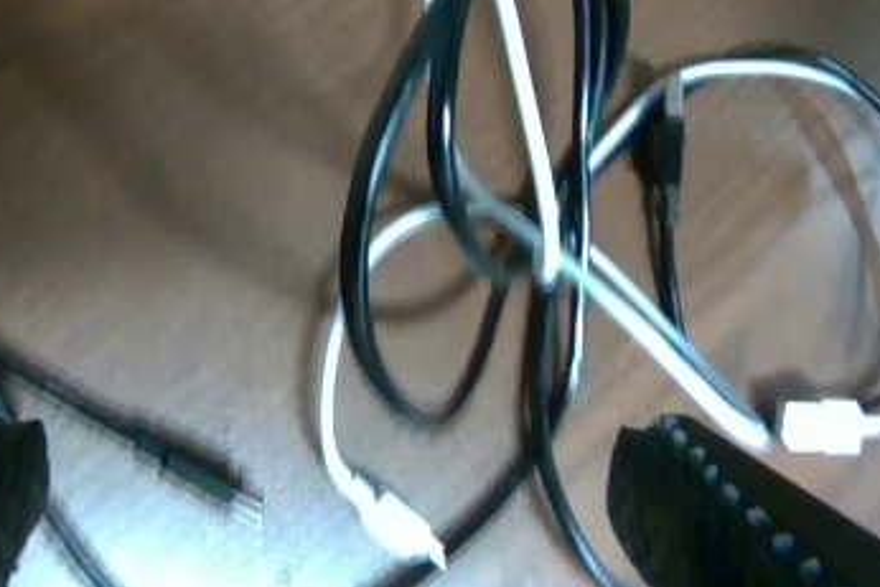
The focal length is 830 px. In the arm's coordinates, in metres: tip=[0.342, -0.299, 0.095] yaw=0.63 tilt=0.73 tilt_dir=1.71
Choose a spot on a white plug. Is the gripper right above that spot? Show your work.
White plug: pixel (822, 425)
Where the gripper would land: (154, 390)
Offset right in the image ≈ 0.216 m
Offset up in the image ≈ -0.016 m
Image right, in the arm's axes = (cos(yaw), sin(yaw)) = (cos(0.63), sin(0.63)) = (0.808, 0.589)
Image up, in the arm's axes = (-sin(yaw), cos(yaw)) = (-0.589, 0.808)
Move = offset right × image right + offset up × image up = 0.216 × (0.808, 0.589) + (-0.016) × (-0.589, 0.808) = (0.184, 0.114) m
Goal = tip + move = (0.342, -0.299) + (0.184, 0.114) = (0.526, -0.185) m
Length of the move = √(0.184² + 0.114²) = 0.216 m
Lined up (within 0.02 m)? 0.216 ≥ 0.02, so no
